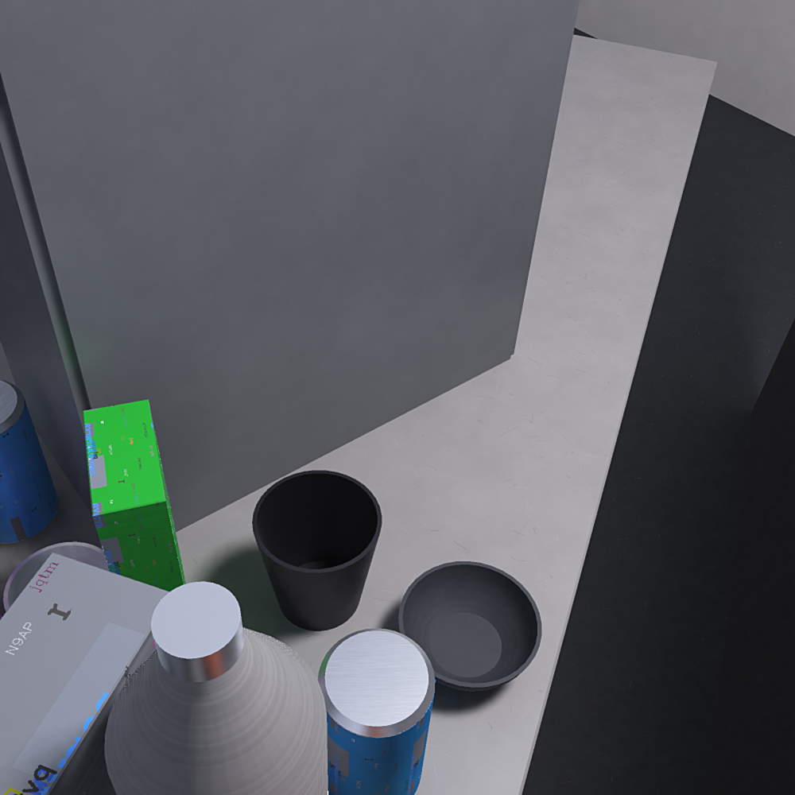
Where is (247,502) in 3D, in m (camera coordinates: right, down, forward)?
(-0.124, 0.087, 0.735)

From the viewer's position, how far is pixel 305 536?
26.46 inches

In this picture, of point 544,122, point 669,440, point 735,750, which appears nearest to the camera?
point 544,122

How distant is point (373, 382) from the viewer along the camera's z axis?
2.488ft

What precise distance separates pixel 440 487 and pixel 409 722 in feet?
0.97

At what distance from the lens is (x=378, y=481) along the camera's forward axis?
75.8cm

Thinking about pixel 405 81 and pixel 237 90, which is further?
pixel 405 81

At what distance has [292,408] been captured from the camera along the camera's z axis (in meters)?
0.71

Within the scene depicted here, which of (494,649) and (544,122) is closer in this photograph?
(494,649)

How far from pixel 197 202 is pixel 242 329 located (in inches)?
4.41

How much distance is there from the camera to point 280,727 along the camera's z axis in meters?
0.33

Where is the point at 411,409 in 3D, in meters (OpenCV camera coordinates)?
(0.013, 0.011, 0.820)

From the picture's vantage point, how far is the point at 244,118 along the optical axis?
52.2 cm

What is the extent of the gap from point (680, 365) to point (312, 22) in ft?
5.23

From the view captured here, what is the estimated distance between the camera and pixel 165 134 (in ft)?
1.63

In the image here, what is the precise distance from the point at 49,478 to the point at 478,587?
13.52 inches

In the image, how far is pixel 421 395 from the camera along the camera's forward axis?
81.8 cm

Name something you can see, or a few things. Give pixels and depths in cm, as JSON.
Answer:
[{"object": "cup", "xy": [317, 538], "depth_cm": 67.7}, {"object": "bowl", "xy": [471, 624], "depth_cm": 65.7}]
